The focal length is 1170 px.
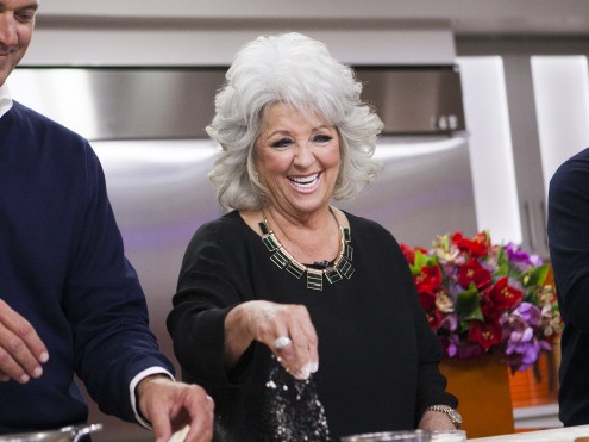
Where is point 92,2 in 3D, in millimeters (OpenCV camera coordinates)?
(-669, -720, 3888)

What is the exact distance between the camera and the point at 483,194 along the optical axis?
4701 mm

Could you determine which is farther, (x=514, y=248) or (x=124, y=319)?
(x=514, y=248)

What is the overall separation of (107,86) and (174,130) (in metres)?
0.27

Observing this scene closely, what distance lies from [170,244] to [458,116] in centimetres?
124

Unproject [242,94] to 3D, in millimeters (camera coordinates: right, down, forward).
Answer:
(-92, -221, 2054)

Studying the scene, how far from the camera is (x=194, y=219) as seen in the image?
3996 millimetres

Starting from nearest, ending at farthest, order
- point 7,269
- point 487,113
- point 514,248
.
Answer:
point 7,269 → point 514,248 → point 487,113

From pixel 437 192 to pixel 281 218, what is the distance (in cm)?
233

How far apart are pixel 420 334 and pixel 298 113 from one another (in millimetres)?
455

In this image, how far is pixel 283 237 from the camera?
2.07 metres

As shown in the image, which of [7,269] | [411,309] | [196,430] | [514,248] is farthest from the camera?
[514,248]

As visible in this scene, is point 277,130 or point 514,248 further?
point 514,248

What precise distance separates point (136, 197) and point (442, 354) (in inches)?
77.8

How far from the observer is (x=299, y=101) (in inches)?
80.0

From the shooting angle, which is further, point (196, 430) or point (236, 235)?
point (236, 235)

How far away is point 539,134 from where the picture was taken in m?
4.81

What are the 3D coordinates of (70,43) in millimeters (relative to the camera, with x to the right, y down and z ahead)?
(-748, -593, 3932)

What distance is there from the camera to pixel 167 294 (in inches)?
156

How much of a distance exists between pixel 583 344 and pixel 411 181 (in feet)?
6.64

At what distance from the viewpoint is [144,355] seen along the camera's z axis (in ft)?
5.74

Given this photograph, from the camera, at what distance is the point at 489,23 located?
4524 millimetres

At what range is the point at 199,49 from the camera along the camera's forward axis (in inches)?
161
